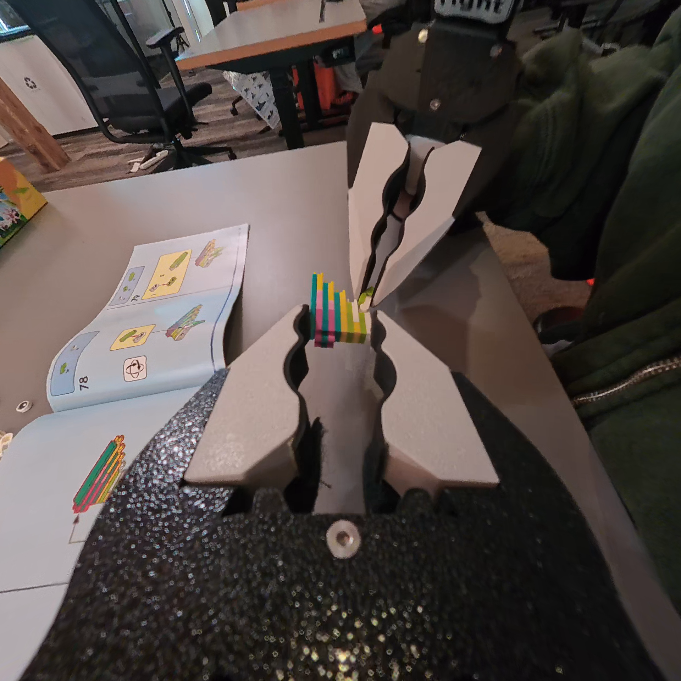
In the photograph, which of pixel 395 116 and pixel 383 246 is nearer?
pixel 395 116

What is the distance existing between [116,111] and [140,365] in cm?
214.1

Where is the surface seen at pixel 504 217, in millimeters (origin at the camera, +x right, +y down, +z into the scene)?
(152, -114, 265)

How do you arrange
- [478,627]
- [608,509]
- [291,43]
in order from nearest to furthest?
1. [478,627]
2. [608,509]
3. [291,43]

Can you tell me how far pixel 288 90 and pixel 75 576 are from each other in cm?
166.8

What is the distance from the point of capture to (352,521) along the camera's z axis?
5.2cm

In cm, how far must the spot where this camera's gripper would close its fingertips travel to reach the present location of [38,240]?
44.0

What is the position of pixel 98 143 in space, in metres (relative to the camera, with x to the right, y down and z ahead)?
(-2.411, -1.962, 2.850)

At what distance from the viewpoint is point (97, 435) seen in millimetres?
171

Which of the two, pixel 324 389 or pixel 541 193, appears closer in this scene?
pixel 324 389

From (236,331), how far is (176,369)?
49 millimetres

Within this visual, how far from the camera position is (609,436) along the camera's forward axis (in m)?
0.142

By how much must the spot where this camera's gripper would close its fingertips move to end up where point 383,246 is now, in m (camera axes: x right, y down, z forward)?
(0.038, -0.068, 0.102)

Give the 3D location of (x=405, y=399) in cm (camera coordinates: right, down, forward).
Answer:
(1.9, 1.7, 8.3)

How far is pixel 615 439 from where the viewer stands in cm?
13.9

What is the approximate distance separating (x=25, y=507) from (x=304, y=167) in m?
0.394

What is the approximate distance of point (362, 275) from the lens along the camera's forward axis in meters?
0.161

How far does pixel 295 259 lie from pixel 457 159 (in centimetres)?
14.9

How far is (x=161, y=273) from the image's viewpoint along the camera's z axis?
0.277 metres

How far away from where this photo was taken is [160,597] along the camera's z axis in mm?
43

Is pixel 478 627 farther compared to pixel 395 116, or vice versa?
pixel 395 116

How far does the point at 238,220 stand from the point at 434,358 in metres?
0.292

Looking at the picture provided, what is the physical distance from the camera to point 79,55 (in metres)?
1.361

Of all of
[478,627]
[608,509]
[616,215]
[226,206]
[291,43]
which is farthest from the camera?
[291,43]

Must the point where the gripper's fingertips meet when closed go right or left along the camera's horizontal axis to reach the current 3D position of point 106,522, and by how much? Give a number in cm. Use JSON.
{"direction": "left", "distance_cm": 4.5}

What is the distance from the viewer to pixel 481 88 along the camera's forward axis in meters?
0.154

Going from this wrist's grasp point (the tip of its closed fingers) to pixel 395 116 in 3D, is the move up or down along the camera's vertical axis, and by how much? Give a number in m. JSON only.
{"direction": "up", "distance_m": 0.116}
